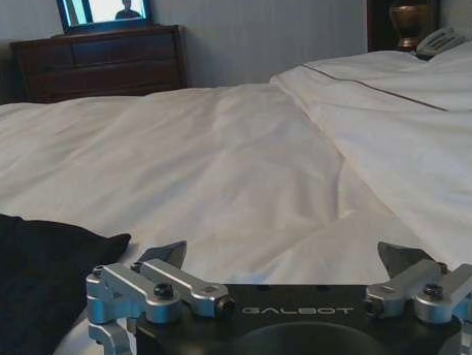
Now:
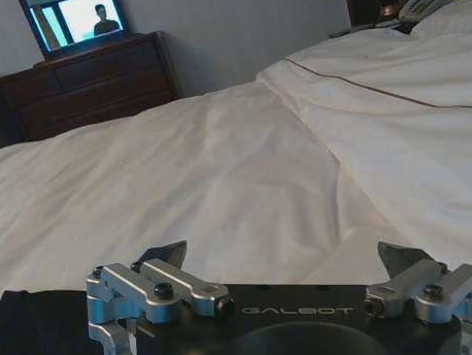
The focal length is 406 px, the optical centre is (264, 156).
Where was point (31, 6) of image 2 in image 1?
out of view
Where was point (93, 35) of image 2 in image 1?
[114, 19]
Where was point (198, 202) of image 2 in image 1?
[201, 170]
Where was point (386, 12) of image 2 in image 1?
[405, 44]
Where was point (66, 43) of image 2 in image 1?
[86, 23]
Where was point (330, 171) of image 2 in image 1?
[334, 163]
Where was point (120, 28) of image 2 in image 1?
[142, 16]
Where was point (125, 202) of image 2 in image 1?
[127, 161]
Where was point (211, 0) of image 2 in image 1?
[237, 5]
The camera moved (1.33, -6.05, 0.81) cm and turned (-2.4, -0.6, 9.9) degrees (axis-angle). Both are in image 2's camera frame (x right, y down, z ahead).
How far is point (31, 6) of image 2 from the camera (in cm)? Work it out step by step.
In image 1: out of view, so can't triangulate
Depth ≈ 303.3 cm
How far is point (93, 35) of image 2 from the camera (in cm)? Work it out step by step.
In image 1: (114, 19)
Lens distortion: small
Without the rotation = (114, 19) rotated by (2.4, 0.6, -9.9) degrees = (94, 28)
Disparity in y = 28 - 35 = -7 px, too small to triangulate
Depth ≈ 317.6 cm
